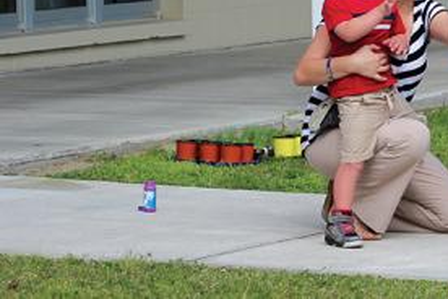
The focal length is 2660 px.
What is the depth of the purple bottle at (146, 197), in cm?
1203.8
